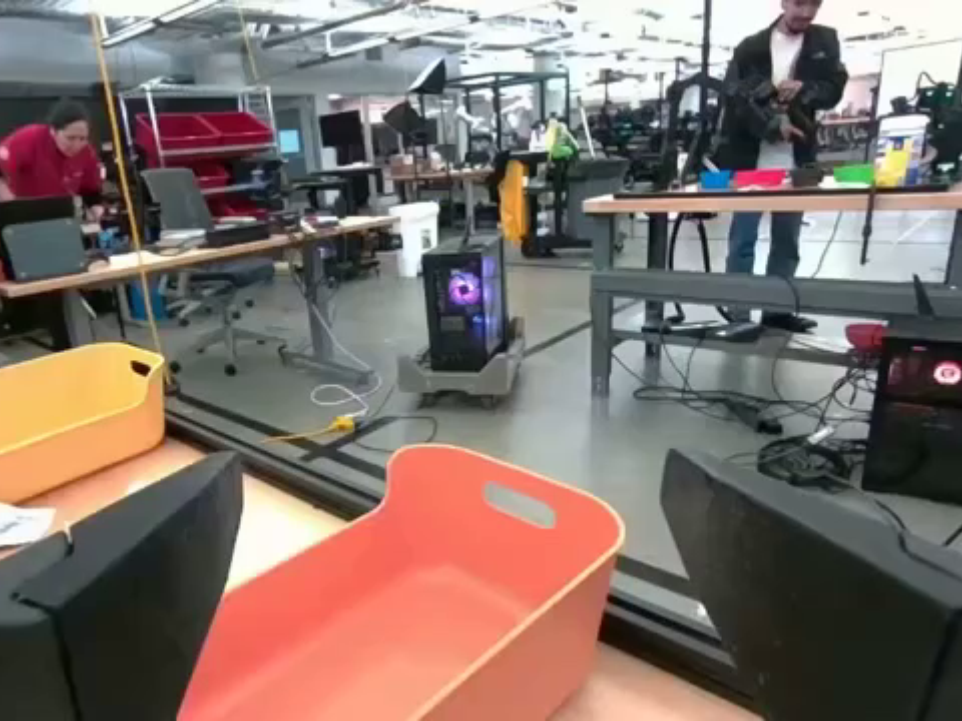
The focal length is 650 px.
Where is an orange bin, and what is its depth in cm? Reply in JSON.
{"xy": [427, 619], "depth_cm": 34.8}
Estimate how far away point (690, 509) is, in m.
0.098
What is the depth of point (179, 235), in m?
2.673
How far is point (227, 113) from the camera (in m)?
4.525
